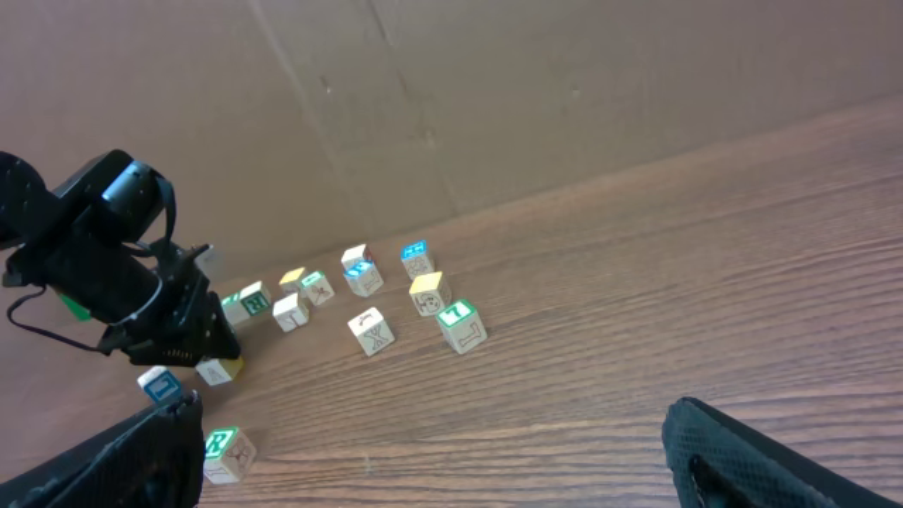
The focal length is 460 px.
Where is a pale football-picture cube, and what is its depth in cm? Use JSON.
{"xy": [368, 325], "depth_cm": 43.1}
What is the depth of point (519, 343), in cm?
37.7
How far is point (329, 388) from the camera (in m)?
0.422
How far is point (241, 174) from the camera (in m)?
0.679
